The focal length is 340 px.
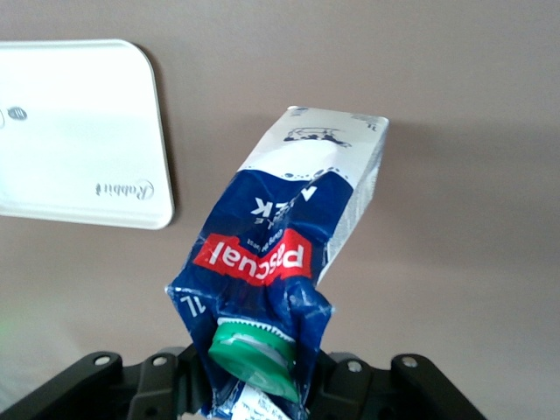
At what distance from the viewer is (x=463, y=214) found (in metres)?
0.360

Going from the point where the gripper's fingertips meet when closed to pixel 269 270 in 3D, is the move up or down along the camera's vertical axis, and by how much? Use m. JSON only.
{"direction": "up", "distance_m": 0.040}

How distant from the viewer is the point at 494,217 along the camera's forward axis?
0.354 m

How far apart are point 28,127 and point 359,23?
1.371 feet

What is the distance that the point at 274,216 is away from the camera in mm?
131

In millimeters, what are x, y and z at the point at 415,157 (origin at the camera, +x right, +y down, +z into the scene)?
(136, -55, 346)

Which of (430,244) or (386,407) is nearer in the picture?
(386,407)

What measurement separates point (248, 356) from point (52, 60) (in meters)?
0.436

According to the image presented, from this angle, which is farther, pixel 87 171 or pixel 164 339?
pixel 164 339

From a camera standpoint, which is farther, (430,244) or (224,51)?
(430,244)

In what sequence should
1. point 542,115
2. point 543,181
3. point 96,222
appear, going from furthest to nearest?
1. point 96,222
2. point 543,181
3. point 542,115

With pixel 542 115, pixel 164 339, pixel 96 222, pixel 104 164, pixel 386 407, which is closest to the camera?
pixel 386 407

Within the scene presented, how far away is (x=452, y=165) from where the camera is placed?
1.121 ft

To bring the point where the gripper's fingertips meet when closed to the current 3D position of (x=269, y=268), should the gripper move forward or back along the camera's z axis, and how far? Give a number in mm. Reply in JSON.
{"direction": "back", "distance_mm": 53}

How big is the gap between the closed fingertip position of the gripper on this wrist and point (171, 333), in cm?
42.6

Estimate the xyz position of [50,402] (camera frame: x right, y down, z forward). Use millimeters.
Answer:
(-58, 48, 84)

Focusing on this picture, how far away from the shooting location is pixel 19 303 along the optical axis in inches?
22.98

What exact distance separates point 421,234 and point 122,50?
0.383 metres

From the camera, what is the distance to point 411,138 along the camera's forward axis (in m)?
0.340

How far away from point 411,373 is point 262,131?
12.15 inches

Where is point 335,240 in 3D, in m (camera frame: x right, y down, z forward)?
(0.020, 0.011, 0.128)

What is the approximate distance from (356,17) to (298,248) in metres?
0.280

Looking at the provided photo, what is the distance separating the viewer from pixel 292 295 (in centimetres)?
9.8

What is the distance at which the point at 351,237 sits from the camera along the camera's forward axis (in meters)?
0.399

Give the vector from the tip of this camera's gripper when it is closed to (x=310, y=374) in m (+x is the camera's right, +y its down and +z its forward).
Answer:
(0.020, -0.008, -0.057)

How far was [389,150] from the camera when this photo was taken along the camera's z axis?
34.8 cm

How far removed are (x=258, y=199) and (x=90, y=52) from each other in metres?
0.349
